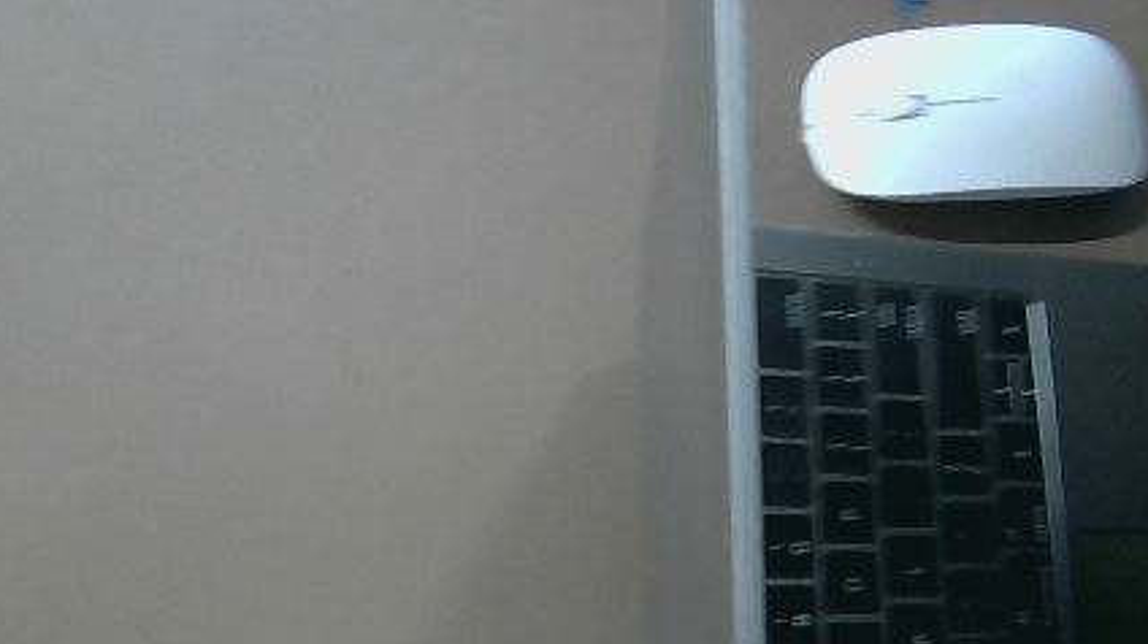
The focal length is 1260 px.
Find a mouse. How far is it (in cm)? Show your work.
Pixel: (997, 109)
Edge pixels: (802, 112), (1146, 112)
Size in pixels = 1146 - 802 = 344 px
True size: about 11.3 cm
Distance from the camera = focal length * true size / size in pixels = 1260 * 11.3 / 344 = 41.4 cm
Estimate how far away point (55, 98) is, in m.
0.387
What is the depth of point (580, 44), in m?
0.410
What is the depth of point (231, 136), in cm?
39.1
